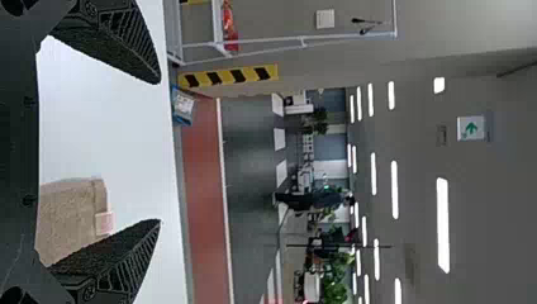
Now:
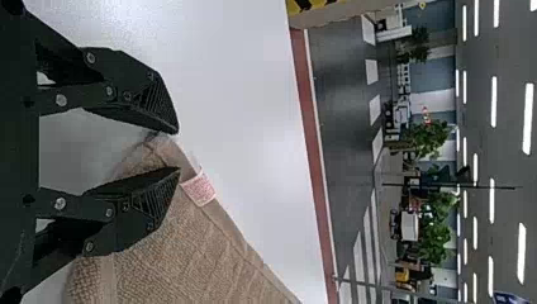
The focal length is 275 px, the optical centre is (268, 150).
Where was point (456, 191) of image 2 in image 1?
[351, 251]
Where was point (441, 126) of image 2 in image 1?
[337, 191]
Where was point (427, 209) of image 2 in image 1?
[328, 269]
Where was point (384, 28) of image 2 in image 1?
[291, 103]
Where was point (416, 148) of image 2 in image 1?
[317, 211]
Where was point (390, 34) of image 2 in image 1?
[296, 109]
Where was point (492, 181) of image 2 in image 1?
[375, 241]
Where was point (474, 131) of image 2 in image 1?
[363, 196]
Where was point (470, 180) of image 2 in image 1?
[359, 240]
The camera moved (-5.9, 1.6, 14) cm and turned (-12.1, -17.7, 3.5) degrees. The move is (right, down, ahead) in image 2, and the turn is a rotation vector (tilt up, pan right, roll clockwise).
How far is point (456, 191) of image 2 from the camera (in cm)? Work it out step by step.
In image 1: (351, 251)
Lens distortion: small
Without the rotation = (351, 251) rotated by (12.1, 17.7, -3.5) degrees = (454, 191)
Disparity in x = 454 - 456 = -2 px, too small to triangulate
Depth by eye: about 1217.1 cm
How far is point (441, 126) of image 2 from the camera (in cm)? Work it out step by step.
In image 1: (337, 191)
Lens distortion: small
Without the rotation = (337, 191) rotated by (12.1, 17.7, -3.5) degrees = (439, 126)
Disparity in x = 439 - 441 = -2 px, too small to triangulate
Depth by eye: about 844.5 cm
